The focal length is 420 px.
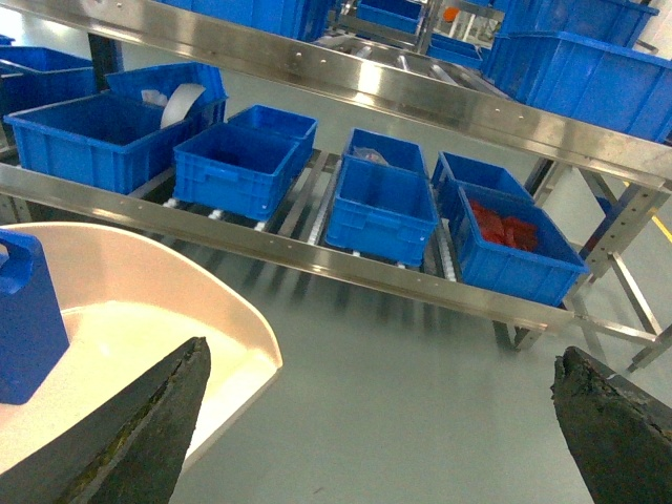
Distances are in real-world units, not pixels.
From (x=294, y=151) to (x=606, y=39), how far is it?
1.016 meters

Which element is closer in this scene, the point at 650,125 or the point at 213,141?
the point at 650,125

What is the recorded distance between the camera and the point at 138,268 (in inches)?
10.89

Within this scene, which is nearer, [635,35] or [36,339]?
[36,339]

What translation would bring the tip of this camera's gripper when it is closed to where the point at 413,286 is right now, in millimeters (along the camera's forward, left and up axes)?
(1188, -205, -51)

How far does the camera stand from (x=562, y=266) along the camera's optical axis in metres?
1.222

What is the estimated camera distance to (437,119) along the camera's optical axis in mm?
972

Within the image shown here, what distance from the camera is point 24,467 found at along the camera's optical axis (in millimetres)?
63

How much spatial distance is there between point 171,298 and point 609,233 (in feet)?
4.390

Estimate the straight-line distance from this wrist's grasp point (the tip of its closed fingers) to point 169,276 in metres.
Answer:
0.215

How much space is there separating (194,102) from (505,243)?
1264 mm

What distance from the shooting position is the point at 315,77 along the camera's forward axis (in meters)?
0.951

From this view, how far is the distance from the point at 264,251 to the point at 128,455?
1224mm

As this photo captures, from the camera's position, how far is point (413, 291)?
1.299 m

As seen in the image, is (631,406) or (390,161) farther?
(390,161)

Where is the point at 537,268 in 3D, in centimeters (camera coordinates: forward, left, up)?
(124.9, -57.7, -1.9)

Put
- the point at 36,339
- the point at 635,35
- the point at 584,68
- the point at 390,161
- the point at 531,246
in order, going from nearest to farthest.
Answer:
the point at 36,339 < the point at 584,68 < the point at 635,35 < the point at 531,246 < the point at 390,161

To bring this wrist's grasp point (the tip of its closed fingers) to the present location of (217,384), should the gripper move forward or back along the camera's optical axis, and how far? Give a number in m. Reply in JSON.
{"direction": "forward", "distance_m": 0.148}

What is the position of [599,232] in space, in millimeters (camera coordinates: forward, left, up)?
(1296, -793, 91)

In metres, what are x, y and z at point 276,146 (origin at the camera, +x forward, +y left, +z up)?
(1.613, 0.255, 0.444)

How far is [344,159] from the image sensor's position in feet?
5.036

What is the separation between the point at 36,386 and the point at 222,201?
3.703 ft

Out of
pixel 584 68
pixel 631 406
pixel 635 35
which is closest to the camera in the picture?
pixel 631 406

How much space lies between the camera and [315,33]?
3.540 feet

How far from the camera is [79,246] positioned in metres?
0.263

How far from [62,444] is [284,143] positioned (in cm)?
162.3

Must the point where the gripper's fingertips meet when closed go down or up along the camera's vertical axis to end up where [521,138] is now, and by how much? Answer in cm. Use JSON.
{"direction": "up", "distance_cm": 31.2}
